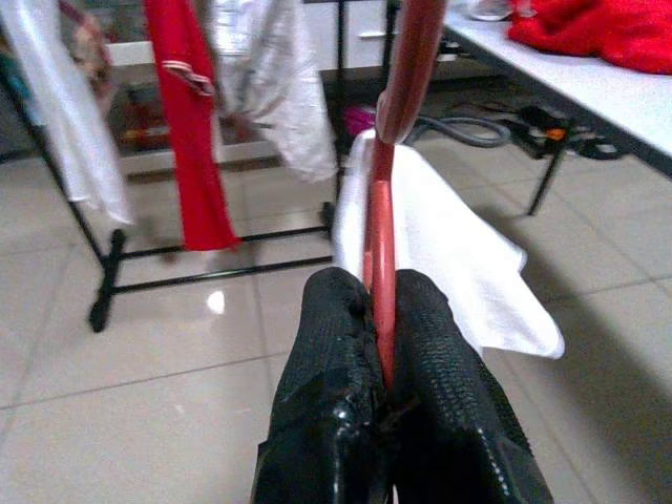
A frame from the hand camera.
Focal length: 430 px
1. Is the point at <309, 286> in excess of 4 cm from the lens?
yep
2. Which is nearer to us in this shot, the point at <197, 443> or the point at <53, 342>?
the point at <197, 443>
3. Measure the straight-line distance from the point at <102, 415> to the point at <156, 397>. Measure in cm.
11.4 cm
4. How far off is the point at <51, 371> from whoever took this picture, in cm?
101.4 cm
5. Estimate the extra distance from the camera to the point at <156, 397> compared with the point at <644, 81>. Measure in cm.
50.3 cm
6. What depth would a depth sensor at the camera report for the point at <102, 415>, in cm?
93.0 cm
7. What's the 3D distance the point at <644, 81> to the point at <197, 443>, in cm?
94.3 cm
